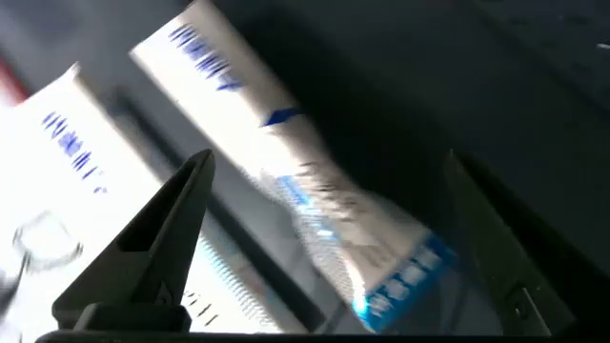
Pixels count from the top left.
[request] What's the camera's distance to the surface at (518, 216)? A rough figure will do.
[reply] It's 8 centimetres away.
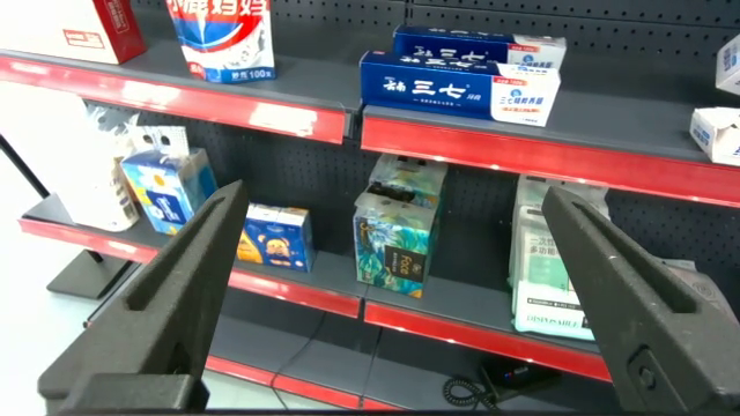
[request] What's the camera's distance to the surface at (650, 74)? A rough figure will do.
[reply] It's 57 centimetres away.
